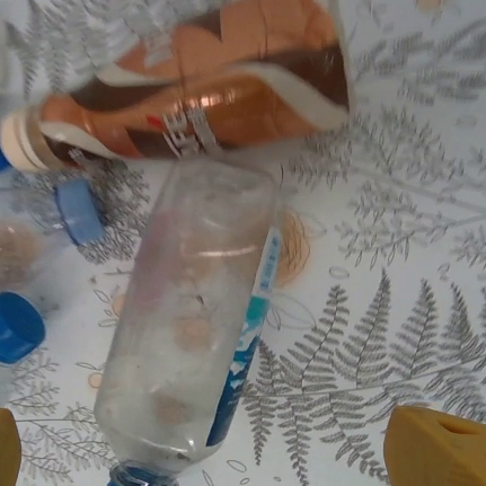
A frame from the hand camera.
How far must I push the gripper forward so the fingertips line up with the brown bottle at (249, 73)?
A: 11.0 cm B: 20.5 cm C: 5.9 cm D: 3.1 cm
A: 11.0 cm
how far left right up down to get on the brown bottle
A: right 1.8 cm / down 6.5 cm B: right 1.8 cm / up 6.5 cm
B: right 1.8 cm / up 6.5 cm
